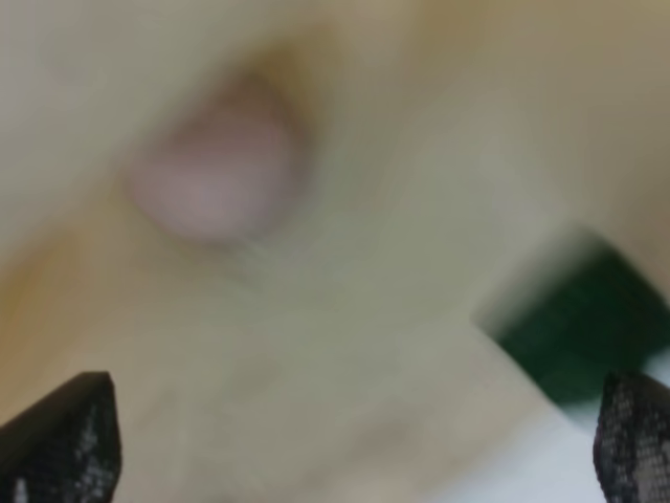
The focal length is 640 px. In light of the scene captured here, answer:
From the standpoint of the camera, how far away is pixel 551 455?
0.750 feet

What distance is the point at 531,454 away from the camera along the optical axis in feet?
0.76

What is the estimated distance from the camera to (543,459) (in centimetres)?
23.0
